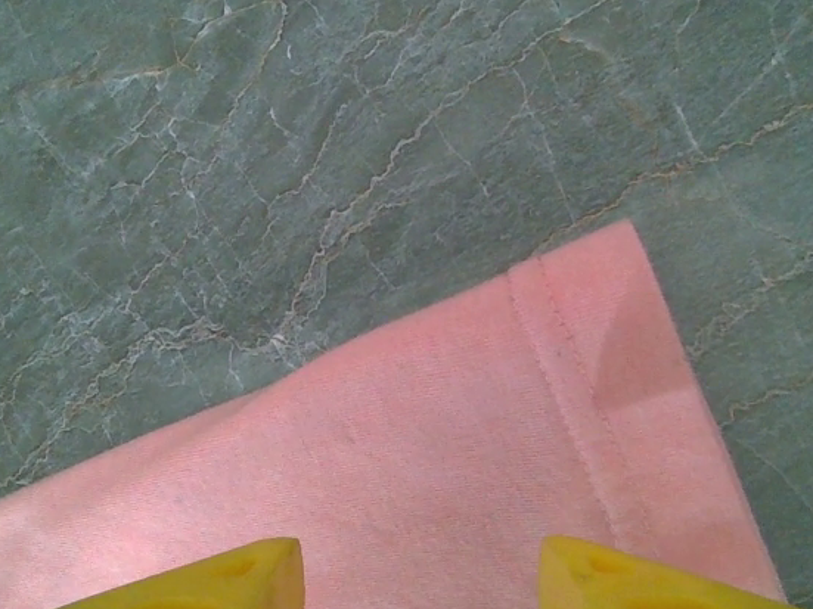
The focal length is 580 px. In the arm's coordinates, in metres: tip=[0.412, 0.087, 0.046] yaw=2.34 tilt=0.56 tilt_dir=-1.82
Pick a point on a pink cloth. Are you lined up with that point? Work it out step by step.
Pink cloth: pixel (531, 409)
Going straight down, the gripper lands at: (460, 518)
Error right in the picture ≈ 0.014 m
Error up in the picture ≈ 0.022 m
Picture right, in the arm's axes = (cos(yaw), sin(yaw)) = (cos(2.34), sin(2.34)) = (-0.696, 0.718)
Picture up, in the arm's axes = (-sin(yaw), cos(yaw)) = (-0.718, -0.696)
Move = error right * picture right + error up * picture up = 0.014 * (-0.696, 0.718) + 0.022 * (-0.718, -0.696) = (-0.026, -0.005) m
Target = tip + move = (0.412, 0.087) + (-0.026, -0.005) = (0.386, 0.082) m
Distance to move = sqrt((-0.026)^2 + (-0.005)^2) = 0.026 m
Lined up (within 0.02 m)? 0.026 >= 0.02, so no
